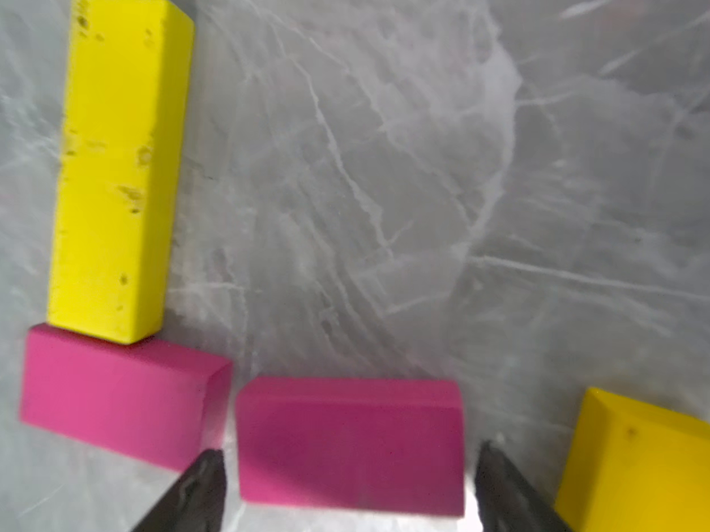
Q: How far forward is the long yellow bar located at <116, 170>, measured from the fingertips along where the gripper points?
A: approximately 4.1 cm
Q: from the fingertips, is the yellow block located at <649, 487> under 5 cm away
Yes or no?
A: no
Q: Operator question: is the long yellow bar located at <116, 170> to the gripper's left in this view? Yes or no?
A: yes
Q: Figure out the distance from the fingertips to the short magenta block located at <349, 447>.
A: approximately 0.7 cm
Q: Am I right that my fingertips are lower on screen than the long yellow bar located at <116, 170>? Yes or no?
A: yes
